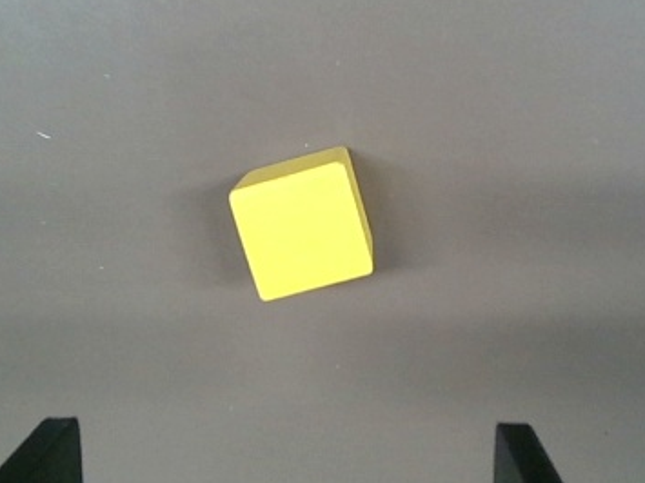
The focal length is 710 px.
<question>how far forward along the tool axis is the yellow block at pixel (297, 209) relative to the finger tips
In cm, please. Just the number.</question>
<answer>12.5</answer>
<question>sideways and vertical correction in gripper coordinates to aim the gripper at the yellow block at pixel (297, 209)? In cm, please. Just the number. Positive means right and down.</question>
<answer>-0.6, -3.5</answer>
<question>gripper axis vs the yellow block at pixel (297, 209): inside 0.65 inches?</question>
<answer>no</answer>
